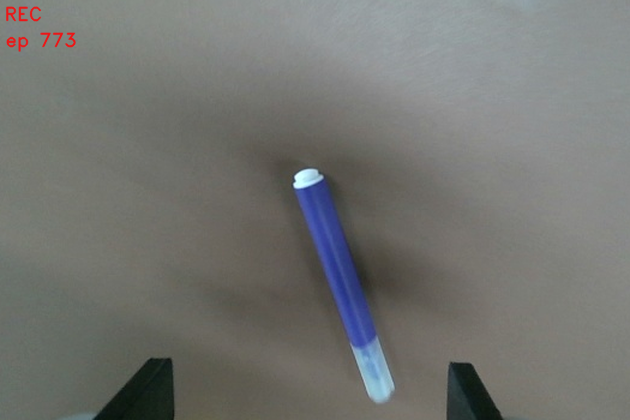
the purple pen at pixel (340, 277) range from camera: 23cm
